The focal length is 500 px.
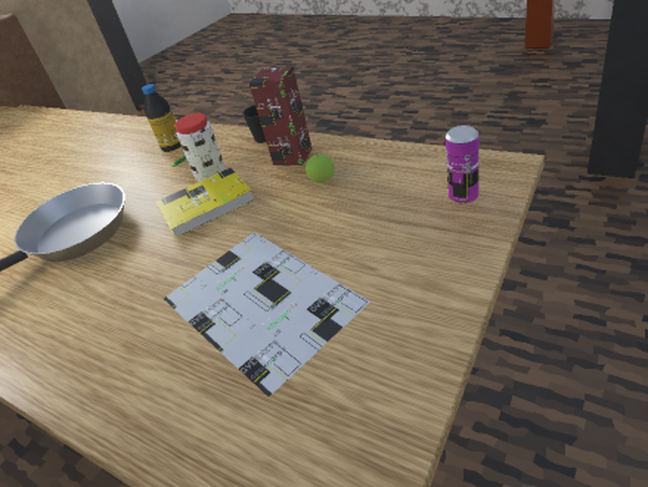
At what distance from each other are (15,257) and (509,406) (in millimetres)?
1257

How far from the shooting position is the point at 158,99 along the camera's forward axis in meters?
1.22

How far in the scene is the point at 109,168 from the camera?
1.28m

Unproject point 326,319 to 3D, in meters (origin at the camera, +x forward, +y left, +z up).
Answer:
(0.775, -0.003, -0.115)

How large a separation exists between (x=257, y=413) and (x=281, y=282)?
0.24 metres

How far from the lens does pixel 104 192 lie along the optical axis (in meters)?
1.14

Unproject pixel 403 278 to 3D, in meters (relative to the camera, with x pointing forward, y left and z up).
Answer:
(0.809, -0.125, -0.054)

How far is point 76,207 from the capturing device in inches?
45.26

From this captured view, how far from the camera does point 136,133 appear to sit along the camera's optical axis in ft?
4.64

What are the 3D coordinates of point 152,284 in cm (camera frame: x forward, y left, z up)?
(91.0, 31.2, -7.3)

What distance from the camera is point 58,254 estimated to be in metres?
0.98

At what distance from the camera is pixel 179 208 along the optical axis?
3.394 feet

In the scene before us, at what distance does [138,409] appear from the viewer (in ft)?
2.35

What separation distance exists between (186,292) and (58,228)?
1.449 ft

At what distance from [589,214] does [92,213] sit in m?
1.68

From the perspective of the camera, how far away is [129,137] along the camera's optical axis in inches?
55.22

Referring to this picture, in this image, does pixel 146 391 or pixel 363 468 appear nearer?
pixel 363 468

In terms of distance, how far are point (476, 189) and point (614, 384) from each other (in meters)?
0.85

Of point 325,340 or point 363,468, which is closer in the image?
point 363,468

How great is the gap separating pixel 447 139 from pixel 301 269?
329 mm
